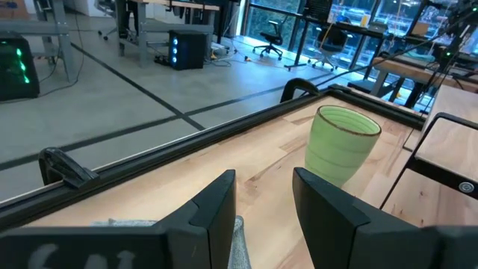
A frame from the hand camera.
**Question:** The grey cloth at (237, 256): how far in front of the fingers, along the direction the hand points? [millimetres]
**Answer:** 85 millimetres.

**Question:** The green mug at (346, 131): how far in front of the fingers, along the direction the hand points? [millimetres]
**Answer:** 189 millimetres.

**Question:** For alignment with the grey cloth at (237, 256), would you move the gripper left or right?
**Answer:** Left.

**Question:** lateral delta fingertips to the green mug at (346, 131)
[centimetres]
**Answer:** 12.0 centimetres to the right.

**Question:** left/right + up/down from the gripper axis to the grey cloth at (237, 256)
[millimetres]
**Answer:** 14 millimetres to the left; 136 millimetres down.

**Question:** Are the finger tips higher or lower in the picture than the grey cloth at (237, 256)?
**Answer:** Higher.

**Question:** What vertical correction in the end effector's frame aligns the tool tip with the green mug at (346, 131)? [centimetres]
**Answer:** 4.1 centimetres down.

